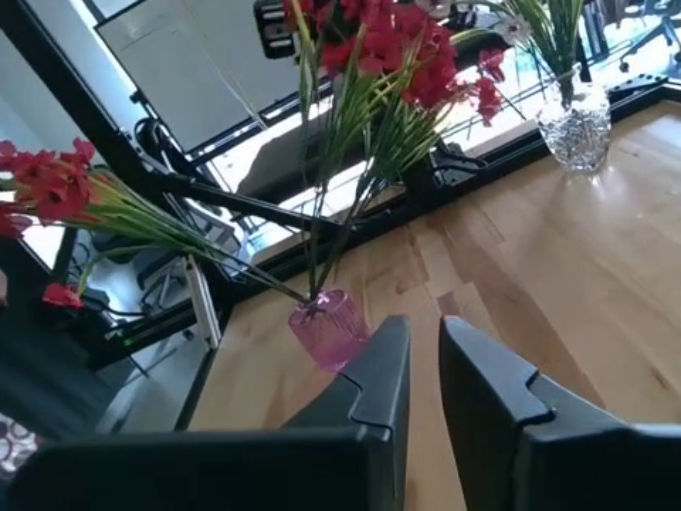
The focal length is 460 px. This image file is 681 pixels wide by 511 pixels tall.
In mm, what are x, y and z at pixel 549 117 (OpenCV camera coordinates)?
(263, -174, 554)

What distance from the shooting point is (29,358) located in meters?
2.357

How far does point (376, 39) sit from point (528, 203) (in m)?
0.282

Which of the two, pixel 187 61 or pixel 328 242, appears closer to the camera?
pixel 328 242

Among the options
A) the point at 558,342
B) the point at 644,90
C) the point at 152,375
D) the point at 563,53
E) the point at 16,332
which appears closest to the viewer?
the point at 558,342

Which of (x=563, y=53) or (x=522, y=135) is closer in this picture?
(x=563, y=53)

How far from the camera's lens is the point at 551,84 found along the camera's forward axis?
53.3 cm

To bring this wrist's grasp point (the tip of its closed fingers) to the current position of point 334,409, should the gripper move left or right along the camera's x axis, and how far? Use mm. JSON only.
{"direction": "left", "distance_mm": 23}

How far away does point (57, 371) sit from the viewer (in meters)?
2.455

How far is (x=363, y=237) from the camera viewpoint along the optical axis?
72.2 centimetres

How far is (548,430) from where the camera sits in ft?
0.179

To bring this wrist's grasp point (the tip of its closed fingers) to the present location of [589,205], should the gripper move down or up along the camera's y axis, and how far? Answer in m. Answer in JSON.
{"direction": "up", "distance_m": 0.076}

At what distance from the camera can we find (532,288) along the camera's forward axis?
0.434m

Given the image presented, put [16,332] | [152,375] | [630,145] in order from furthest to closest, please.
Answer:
[152,375], [16,332], [630,145]

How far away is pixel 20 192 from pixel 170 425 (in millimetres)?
330

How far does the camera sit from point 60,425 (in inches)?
92.13

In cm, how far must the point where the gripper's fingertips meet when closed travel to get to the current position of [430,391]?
30.9

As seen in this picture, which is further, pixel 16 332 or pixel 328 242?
pixel 16 332

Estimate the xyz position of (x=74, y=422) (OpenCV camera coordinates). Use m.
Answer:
(-1.303, 0.823, 2.402)

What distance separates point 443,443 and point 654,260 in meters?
0.246

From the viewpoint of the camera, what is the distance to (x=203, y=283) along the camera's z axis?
723 mm

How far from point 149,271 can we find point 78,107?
6.908ft

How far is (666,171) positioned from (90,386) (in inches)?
110.24

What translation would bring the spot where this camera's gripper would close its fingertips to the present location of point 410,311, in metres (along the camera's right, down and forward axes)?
(0.057, 0.044, 0.399)

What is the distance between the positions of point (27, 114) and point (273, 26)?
11.892 feet

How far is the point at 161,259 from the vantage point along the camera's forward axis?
2603mm

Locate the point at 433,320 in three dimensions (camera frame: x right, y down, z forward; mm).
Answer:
(98, 67, 475)
